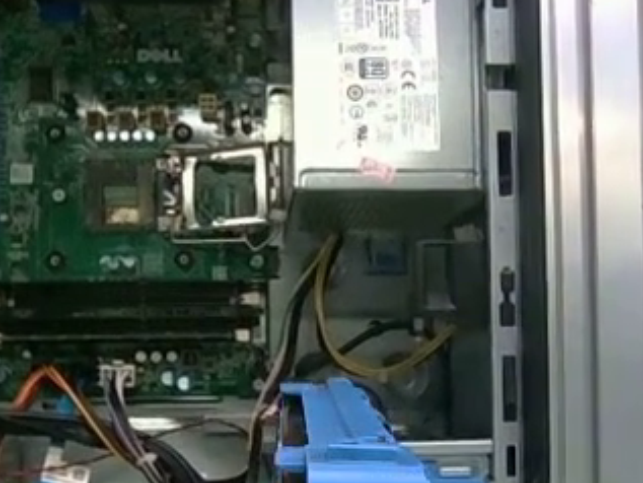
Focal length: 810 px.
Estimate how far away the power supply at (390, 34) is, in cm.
34.3
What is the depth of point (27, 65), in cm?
47.4
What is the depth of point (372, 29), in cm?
33.9
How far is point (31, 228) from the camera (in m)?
0.471
